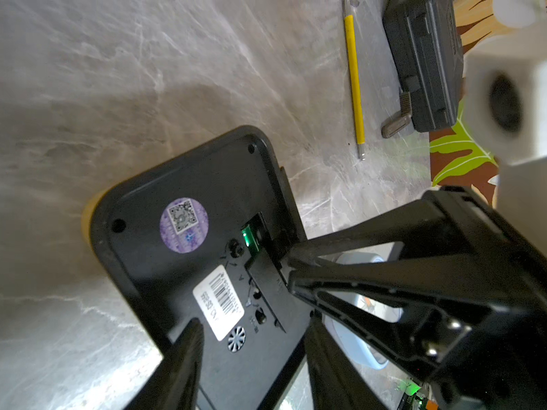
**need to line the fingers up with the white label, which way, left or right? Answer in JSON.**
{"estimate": "left"}

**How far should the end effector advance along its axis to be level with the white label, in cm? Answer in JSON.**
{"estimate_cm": 2.0}

